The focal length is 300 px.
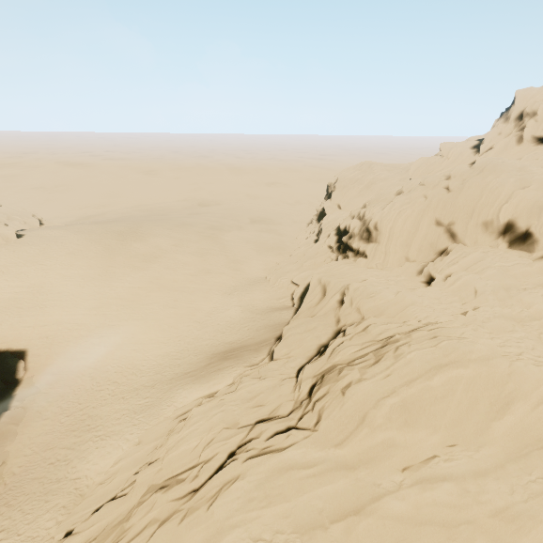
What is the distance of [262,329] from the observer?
1321 inches

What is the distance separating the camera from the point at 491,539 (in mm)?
10555

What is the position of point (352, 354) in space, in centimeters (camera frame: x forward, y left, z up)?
(1592, -437, -449)

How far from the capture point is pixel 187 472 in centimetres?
1457

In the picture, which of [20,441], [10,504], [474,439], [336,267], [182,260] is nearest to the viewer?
[474,439]

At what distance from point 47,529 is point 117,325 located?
1779 cm

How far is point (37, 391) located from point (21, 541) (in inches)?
448

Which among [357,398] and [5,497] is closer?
[357,398]

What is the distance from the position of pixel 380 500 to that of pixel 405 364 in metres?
5.15

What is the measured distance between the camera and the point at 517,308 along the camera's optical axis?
1878cm

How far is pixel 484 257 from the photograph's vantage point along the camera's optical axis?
23017 millimetres

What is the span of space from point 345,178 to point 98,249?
43.3 meters

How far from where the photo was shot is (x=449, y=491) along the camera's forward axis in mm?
10901

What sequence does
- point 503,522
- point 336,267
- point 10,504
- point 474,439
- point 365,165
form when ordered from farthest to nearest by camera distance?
point 365,165, point 336,267, point 10,504, point 474,439, point 503,522

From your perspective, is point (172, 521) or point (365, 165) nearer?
point (172, 521)

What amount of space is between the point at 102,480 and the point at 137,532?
9677 mm

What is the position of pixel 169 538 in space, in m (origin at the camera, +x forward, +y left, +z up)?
(11.23, 3.92, -10.30)

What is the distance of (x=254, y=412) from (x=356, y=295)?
1114 cm

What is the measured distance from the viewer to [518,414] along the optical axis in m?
12.3

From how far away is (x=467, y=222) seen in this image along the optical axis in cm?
2461

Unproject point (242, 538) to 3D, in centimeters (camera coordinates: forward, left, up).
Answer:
(1026, 101, -944)

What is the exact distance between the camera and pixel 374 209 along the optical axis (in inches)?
1285

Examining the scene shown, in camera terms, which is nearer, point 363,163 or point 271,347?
point 271,347
